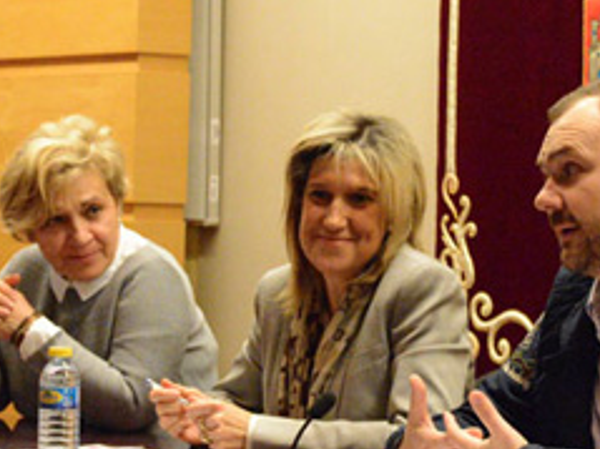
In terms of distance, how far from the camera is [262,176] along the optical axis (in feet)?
16.9

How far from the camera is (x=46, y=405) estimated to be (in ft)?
9.64

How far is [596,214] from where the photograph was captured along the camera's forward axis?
256 cm

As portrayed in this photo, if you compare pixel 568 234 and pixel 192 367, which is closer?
pixel 568 234

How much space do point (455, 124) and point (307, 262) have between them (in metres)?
1.29

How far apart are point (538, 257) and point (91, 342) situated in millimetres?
1158

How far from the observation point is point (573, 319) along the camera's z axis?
272 cm

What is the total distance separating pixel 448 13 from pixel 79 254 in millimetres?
1303

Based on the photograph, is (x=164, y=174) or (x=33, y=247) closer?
(x=33, y=247)

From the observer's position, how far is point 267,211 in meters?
5.13

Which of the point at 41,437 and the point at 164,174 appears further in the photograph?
the point at 164,174

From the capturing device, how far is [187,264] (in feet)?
17.3

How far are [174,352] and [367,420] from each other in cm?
68

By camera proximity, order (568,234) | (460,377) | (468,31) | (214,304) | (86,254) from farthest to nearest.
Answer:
(214,304), (468,31), (86,254), (460,377), (568,234)

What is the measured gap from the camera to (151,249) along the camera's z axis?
3.81m

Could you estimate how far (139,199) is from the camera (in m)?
5.10

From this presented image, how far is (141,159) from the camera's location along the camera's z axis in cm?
510

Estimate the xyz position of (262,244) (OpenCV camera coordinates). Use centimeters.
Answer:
(-11, 6, 515)

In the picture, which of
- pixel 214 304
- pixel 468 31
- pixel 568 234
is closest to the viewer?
pixel 568 234

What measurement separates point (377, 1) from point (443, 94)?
1.47 feet

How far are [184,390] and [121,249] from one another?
0.73 meters

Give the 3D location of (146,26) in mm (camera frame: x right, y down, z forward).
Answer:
(-438, -569, 5115)

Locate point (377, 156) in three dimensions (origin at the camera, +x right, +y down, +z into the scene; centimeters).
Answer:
(14, -12, 320)
